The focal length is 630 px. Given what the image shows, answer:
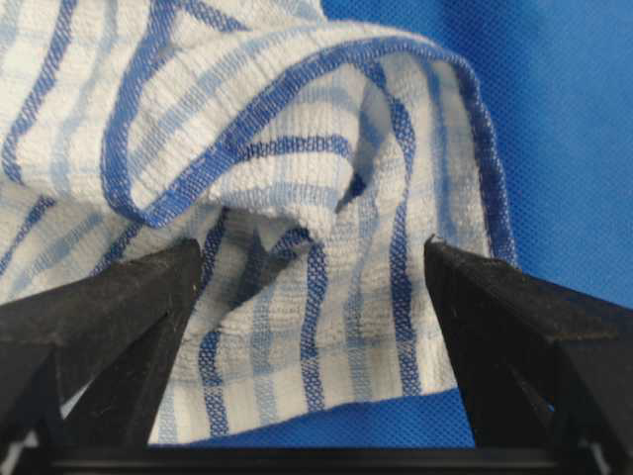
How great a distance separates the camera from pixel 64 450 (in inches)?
3.77

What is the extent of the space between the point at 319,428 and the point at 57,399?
0.108 meters

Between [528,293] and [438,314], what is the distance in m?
0.040

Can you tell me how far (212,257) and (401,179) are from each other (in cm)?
5.5

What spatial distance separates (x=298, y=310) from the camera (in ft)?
0.542

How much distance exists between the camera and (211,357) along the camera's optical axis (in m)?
0.168

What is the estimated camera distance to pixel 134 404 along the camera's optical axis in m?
0.128

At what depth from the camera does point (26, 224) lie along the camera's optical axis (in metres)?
0.170

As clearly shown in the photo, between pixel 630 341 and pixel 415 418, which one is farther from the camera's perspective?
pixel 415 418

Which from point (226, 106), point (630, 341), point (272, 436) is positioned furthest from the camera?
point (272, 436)

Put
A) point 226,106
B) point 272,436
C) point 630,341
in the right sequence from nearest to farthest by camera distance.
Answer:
point 630,341 < point 226,106 < point 272,436

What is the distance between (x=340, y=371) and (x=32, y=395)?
104 millimetres

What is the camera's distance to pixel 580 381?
3.42 inches

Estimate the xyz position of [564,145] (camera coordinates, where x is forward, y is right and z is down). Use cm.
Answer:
(19.1, 7.9, -2.6)

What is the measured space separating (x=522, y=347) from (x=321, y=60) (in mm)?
71

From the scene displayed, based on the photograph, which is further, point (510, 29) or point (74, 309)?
point (510, 29)

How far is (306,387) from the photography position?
0.177 meters

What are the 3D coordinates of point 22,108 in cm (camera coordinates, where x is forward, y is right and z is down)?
(14.9, -6.7, -2.9)

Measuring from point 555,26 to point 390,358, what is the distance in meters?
0.114

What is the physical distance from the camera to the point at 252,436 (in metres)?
0.186

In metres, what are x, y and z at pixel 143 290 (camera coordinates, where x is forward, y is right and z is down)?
(0.124, -0.032, 0.011)

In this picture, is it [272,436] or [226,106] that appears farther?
[272,436]

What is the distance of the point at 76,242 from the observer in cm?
16.7
